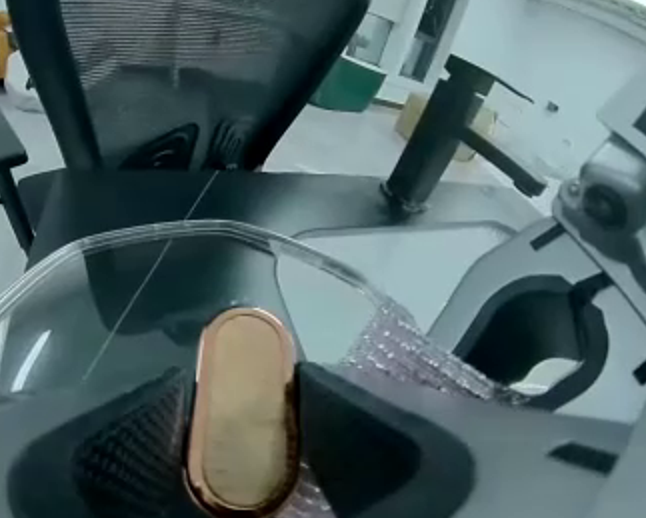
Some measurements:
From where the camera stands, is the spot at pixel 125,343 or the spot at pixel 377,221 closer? The spot at pixel 125,343.
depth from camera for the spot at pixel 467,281 14.4cm.
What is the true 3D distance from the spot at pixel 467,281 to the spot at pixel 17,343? 24.3cm.
